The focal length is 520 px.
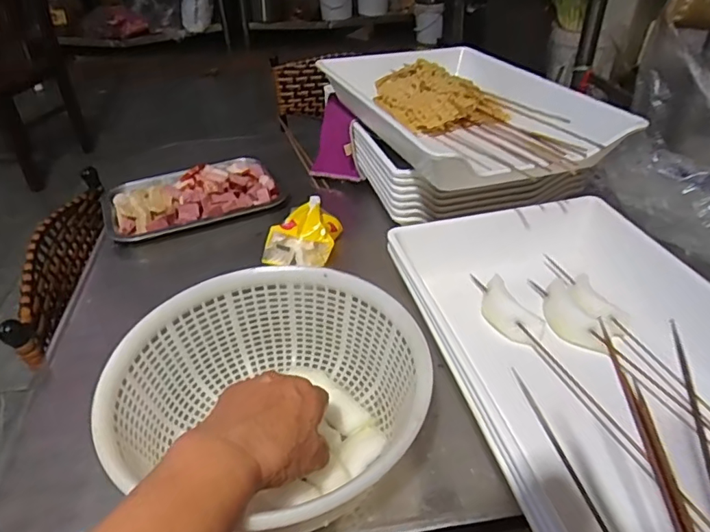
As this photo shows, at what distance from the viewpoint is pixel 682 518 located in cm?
23.4

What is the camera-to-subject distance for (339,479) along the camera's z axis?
400 millimetres

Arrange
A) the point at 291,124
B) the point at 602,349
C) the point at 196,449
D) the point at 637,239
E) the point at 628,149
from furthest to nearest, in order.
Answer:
the point at 291,124
the point at 628,149
the point at 637,239
the point at 602,349
the point at 196,449

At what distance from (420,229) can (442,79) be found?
234 millimetres

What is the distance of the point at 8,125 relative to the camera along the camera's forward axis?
187.4 centimetres

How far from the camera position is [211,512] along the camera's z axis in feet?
0.86

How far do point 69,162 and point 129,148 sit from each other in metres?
0.28

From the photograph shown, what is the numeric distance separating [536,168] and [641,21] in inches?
67.59

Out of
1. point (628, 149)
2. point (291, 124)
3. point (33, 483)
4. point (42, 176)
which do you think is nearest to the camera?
point (33, 483)

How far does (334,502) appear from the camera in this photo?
309 mm

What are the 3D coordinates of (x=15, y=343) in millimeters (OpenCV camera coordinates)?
(-348, 80, 535)

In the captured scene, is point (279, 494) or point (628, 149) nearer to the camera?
point (279, 494)

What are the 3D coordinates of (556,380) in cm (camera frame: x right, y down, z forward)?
(18.1, 10.3, 46.9)

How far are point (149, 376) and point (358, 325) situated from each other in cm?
18.6

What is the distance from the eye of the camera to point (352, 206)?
2.670 ft

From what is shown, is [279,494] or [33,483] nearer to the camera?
[279,494]

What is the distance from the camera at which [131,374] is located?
415 mm

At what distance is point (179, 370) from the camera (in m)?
0.47

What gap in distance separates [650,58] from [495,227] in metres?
0.37

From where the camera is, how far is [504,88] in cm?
79.4

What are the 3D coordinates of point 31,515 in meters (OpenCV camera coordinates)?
(-0.250, 0.192, 0.403)

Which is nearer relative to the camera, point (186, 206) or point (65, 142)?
point (186, 206)

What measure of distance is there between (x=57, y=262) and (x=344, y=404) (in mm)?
455
